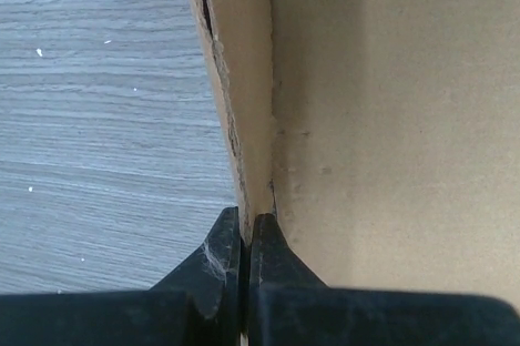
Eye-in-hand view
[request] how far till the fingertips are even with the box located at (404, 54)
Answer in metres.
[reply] 0.038 metres
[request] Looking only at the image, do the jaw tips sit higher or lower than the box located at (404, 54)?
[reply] Lower
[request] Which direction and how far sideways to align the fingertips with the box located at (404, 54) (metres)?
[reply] Right: 0.053 metres
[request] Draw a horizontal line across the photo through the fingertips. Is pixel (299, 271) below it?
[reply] Yes
